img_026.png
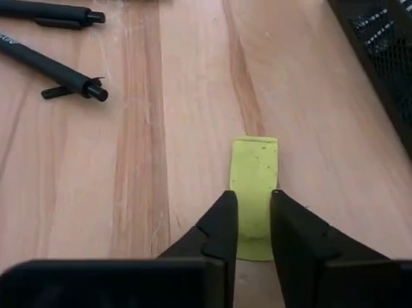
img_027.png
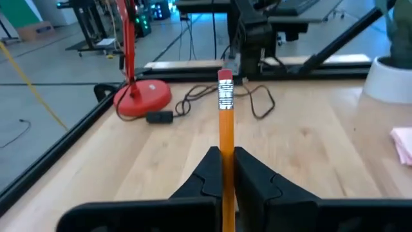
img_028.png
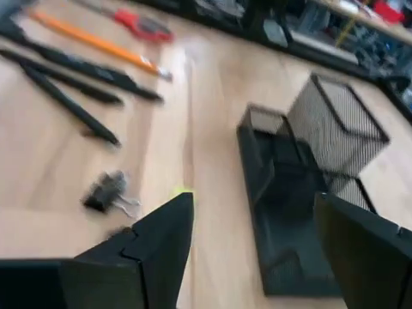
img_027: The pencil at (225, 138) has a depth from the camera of 9.8 cm.
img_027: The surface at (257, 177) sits 7.1 cm from the camera.
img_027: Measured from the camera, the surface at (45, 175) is 37.4 cm away.
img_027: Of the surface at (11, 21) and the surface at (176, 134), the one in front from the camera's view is the surface at (176, 134).
